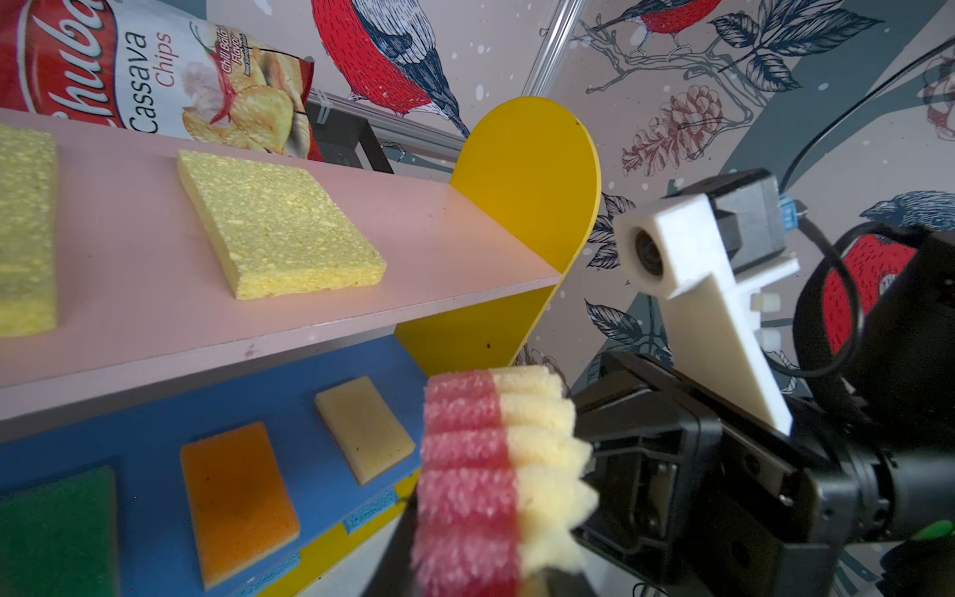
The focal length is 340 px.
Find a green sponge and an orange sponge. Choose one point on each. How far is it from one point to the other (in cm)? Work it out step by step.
Green sponge: pixel (77, 548), depth ≈ 24.0 cm
Orange sponge: pixel (240, 504), depth ≈ 29.7 cm
Difference in the image plane ≈ 7.7 cm
Depth difference = 29.7 - 24.0 = 5.7 cm
Total distance = √(difference in the image plane² + depth difference²) = √(7.7² + 5.7²) = 9.6 cm
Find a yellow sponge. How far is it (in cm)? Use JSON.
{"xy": [286, 243], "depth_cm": 17.4}
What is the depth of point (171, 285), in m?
0.143
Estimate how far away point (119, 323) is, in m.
0.121
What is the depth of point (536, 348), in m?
0.839
